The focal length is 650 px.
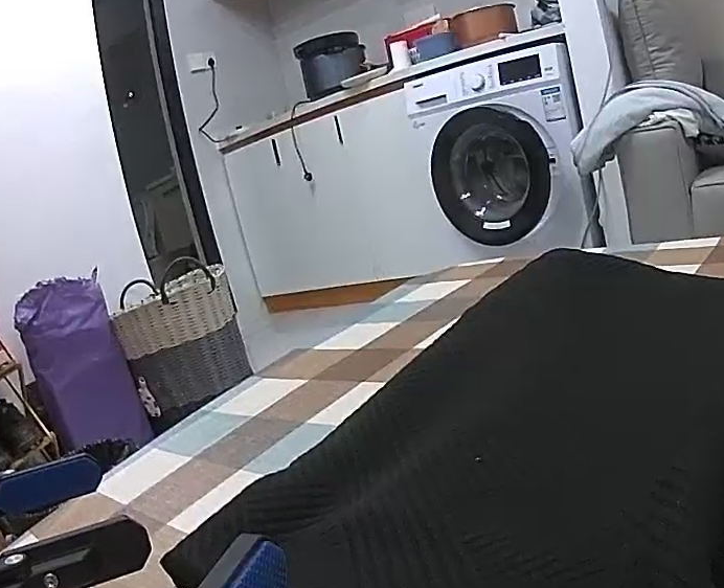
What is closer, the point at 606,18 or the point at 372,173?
the point at 606,18

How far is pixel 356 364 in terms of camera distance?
502 mm

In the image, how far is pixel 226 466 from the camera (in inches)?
15.93

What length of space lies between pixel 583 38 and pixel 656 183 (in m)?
0.610

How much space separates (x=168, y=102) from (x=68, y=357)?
1.982 meters

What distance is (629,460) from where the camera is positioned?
224 millimetres

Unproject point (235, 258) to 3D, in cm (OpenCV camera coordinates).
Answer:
(-67.1, -19.0, 331.1)

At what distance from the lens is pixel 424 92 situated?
2354 millimetres

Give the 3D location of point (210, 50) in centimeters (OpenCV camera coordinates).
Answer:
(-89.9, -132.7, 328.4)

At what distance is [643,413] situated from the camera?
0.251m

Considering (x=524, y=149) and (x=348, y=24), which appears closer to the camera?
(x=524, y=149)

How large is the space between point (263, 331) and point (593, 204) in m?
1.473

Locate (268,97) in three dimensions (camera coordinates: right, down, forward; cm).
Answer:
(-57.4, -109.9, 347.6)

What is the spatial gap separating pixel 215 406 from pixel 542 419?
0.319 meters

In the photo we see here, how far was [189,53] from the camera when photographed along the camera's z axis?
3218 mm

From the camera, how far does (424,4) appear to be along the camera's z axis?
2.859m

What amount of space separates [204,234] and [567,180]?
1.947 m

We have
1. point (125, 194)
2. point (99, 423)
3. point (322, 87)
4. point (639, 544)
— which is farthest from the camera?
point (322, 87)

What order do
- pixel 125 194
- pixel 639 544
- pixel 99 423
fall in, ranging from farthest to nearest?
pixel 125 194, pixel 99 423, pixel 639 544

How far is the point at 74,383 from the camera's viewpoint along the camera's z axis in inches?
63.57

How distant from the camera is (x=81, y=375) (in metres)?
1.627

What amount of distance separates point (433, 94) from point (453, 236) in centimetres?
56.2
